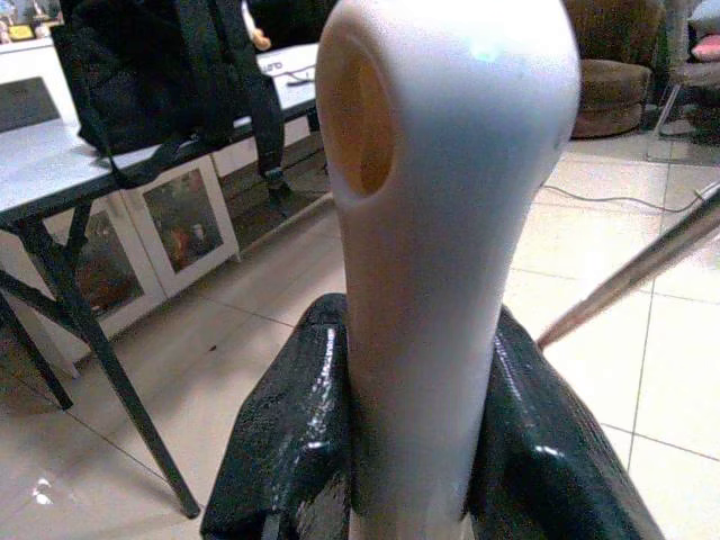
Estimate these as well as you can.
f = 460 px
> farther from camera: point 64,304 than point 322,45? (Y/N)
Y
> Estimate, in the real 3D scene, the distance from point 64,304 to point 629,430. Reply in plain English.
Close to 1.013 m.
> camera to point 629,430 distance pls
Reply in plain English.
Close to 0.896 m.
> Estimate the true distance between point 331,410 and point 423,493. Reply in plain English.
Close to 0.021 m.
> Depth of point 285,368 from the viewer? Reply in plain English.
It's roughly 0.067 m from the lens.
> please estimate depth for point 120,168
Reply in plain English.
Depth: 0.605 m.
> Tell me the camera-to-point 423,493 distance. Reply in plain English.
Somewhere near 0.068 m.
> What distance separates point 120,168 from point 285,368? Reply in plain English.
Estimated: 0.640 m.
